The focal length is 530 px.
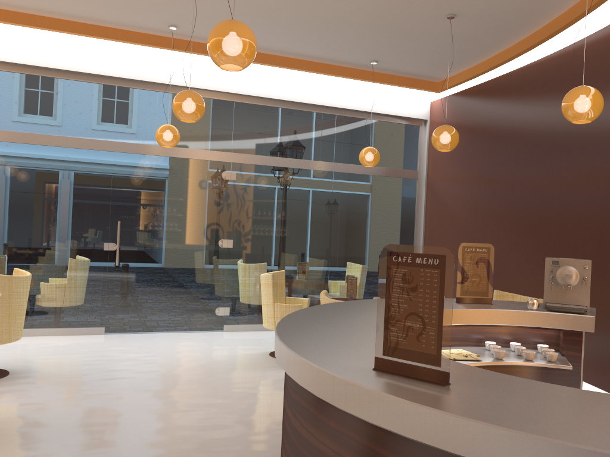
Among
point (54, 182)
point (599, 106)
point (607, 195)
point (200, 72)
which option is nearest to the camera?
point (599, 106)

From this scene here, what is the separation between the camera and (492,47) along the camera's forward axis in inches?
266

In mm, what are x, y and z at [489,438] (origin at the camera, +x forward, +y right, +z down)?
(1269, 443, 505)

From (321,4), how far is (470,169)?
3434 millimetres

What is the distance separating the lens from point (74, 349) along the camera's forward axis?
20.6 ft

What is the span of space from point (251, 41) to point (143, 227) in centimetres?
481

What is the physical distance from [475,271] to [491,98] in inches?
180

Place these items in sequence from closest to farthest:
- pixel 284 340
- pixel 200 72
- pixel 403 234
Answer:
1. pixel 284 340
2. pixel 200 72
3. pixel 403 234

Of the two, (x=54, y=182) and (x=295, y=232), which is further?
(x=295, y=232)

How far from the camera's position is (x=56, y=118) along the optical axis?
6953mm

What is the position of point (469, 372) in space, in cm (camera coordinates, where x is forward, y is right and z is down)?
(175, 54, 48)

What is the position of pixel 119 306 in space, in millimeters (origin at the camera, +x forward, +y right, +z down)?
(7258, -2549, 1068)

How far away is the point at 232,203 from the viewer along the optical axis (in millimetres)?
7793

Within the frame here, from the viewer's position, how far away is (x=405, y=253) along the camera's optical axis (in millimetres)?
1687

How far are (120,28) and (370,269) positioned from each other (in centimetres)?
505

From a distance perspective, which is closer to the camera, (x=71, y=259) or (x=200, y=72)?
(x=71, y=259)

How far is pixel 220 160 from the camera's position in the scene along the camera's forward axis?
25.3ft

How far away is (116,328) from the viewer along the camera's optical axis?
725cm

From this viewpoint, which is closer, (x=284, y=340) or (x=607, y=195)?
(x=284, y=340)

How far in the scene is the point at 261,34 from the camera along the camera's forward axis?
6674mm

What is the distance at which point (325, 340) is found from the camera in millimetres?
2166

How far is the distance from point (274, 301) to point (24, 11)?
4562mm

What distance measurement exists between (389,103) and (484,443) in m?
7.81
